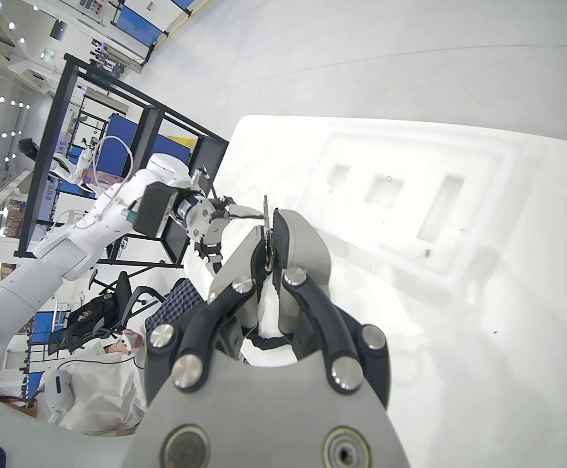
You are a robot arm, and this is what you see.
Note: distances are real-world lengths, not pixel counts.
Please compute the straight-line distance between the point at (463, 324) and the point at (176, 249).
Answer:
Approximately 135.0 cm.
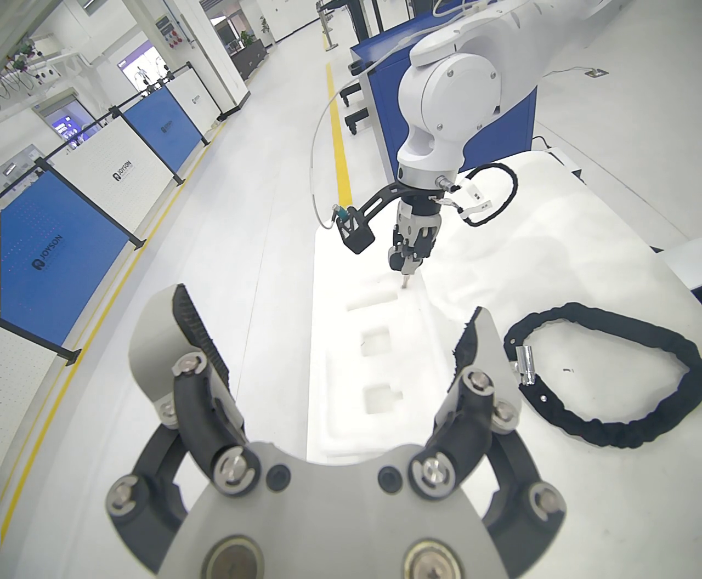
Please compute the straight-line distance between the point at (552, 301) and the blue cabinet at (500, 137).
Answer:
Approximately 104.9 cm.
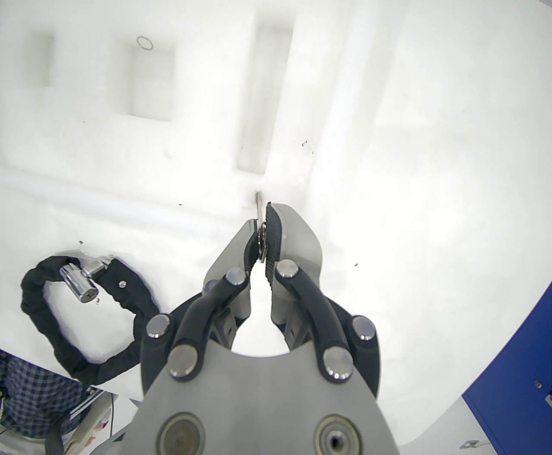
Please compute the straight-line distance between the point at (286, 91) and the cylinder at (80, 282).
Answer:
Approximately 26.7 cm.
